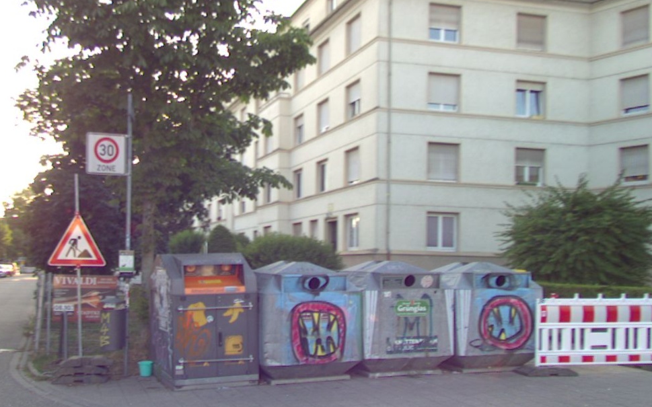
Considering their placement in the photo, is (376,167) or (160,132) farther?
(376,167)

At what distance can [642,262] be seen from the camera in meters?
18.5

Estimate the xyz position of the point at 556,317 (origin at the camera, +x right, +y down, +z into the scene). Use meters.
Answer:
(3.36, 1.67, 10.73)

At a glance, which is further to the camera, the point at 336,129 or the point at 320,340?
the point at 336,129

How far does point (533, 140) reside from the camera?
3305 centimetres

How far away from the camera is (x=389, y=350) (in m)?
9.71

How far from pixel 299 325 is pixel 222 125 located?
174 inches

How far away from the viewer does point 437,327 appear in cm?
1006

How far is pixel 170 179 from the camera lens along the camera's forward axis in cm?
1125

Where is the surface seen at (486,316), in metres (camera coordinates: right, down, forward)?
(2.30, 1.62, 10.37)

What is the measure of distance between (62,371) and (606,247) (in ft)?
46.2

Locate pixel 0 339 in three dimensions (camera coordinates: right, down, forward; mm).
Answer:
(-8216, 3321, 15751)

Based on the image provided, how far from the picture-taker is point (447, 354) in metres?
10.1

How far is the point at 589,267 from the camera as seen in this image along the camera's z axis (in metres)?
18.6

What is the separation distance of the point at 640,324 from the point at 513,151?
866 inches

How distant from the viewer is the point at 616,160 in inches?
1312

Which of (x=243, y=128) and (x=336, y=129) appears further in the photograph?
(x=336, y=129)

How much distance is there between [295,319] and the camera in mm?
9058

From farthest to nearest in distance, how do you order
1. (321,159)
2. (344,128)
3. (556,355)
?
(321,159) → (344,128) → (556,355)

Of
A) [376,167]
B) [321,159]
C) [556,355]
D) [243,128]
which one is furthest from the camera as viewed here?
[321,159]

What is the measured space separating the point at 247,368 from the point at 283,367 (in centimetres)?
51

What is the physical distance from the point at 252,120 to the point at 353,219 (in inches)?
782

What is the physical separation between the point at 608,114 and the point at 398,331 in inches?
1066
